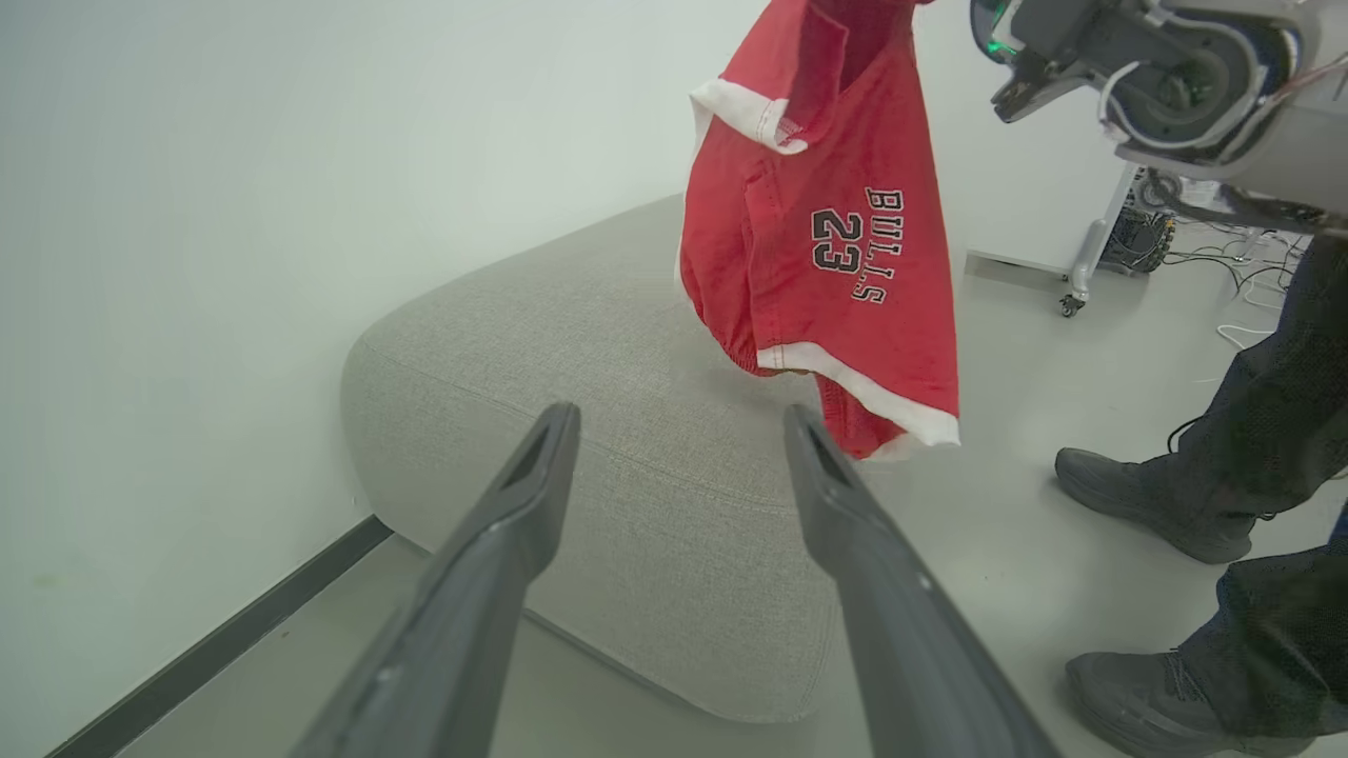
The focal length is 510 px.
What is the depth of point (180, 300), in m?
0.413
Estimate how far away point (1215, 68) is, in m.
0.160
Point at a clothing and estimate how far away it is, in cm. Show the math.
Location: (812, 248)
Endpoints: (681, 242), (941, 218)
Span in pixels = √((941 - 681)² + (242 - 218)²) = 261 px
True span ≈ 15.7 cm
Depth = focal length × true span / span in pixels = 510 × 15.7 / 261 = 30.7 cm
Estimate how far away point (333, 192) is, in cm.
50.2
